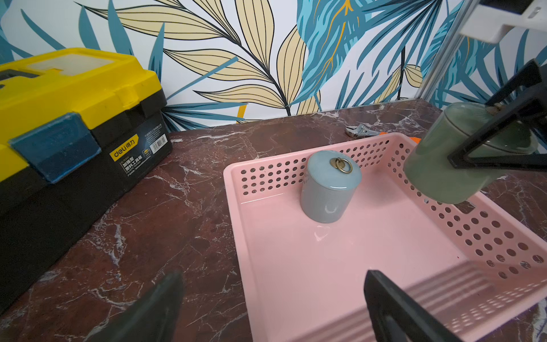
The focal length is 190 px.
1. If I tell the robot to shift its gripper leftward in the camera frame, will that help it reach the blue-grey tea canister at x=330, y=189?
no
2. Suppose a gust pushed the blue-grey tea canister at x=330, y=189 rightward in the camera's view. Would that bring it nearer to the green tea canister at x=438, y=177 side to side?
yes
